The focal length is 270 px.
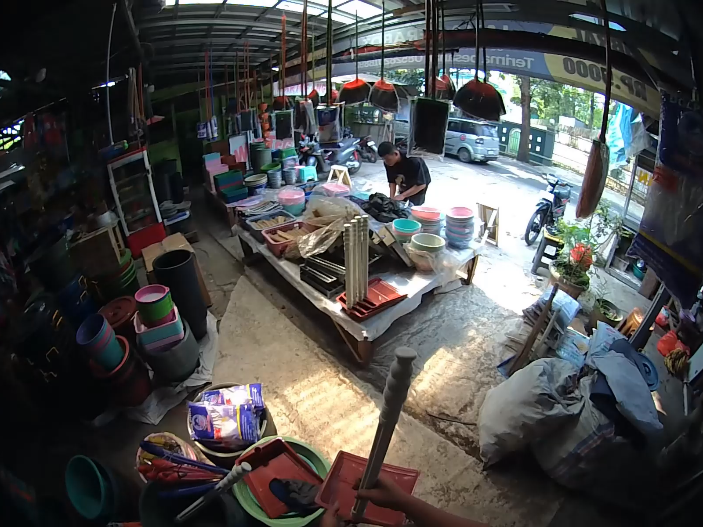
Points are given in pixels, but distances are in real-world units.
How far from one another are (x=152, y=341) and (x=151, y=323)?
4.46 inches

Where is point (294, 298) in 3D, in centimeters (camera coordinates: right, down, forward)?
(-49.0, 30.4, 229.6)

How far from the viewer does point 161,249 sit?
6.349 feet

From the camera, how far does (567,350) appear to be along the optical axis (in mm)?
1470

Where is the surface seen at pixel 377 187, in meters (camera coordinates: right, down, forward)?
(0.311, -0.921, 3.196)

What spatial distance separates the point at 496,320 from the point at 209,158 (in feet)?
13.442

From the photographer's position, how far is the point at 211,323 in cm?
186.8

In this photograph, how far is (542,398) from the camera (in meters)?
0.851

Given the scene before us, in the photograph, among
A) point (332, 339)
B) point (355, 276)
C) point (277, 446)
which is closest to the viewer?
point (277, 446)

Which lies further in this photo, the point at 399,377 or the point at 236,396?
the point at 236,396

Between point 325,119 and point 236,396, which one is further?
point 325,119

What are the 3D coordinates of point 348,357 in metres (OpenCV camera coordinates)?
(-0.022, 0.643, 1.777)

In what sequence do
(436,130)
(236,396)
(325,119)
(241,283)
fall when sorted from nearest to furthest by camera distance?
(236,396) < (436,130) < (325,119) < (241,283)

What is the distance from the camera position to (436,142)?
1.139m

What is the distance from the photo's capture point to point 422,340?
1810mm

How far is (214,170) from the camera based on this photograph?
336.1cm

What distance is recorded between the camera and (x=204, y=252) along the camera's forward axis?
2794mm

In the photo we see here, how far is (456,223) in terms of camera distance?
2053mm

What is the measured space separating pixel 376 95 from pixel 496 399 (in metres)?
2.268

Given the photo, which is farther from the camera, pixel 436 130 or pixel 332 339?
pixel 332 339

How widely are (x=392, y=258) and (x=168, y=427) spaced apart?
185.2 centimetres

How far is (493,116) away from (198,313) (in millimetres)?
2272

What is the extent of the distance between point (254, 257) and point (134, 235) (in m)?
1.547
